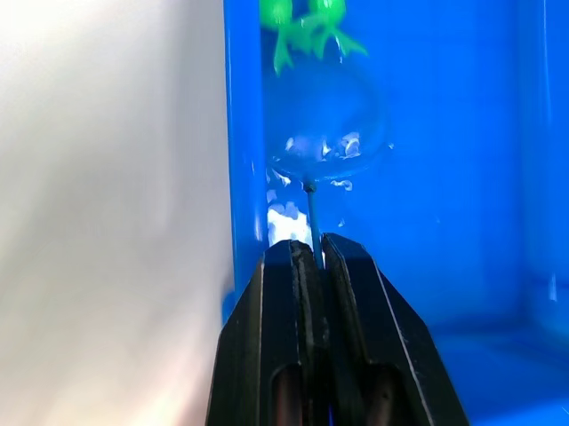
Comparing how far pixel x=243, y=59 and pixel x=41, y=210 are from the camera, the farther is pixel x=41, y=210.
The straight-line distance between pixel x=243, y=59 and the blue tub at x=444, y=133 is 5 inches.
Taking depth into account, pixel x=327, y=129 and pixel x=79, y=129 are 5 inches apart.
The distance between the lens and the blue tub at x=444, y=133 is 7 inches.
Seen from the camera, pixel x=327, y=129 lies at a depth of 6 inches.
Pixel x=79, y=129 appears at a camera distance of 6 inches.
